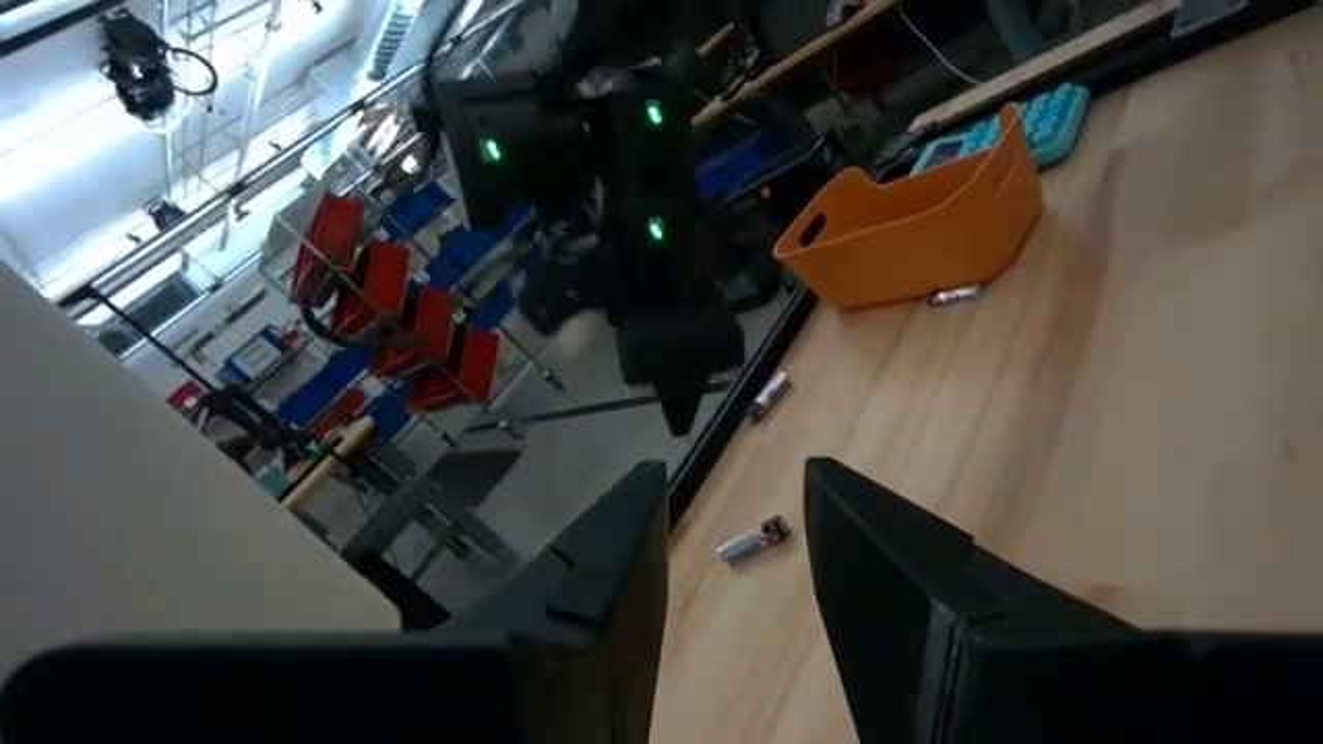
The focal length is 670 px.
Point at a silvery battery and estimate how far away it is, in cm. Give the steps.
Pixel: (770, 534)
Opposite edges: (720, 558), (786, 524)
Span in the image = √((786 - 720)² + (558 - 524)²) = 74 px
Physical span ≈ 5.2 cm
Depth = focal length × physical span / span in the image = 670 × 5.2 / 74 = 47.1 cm
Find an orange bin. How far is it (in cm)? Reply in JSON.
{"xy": [894, 240], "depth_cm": 50.7}
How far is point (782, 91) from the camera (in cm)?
312.9
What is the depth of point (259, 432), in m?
2.867
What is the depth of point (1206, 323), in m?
0.342
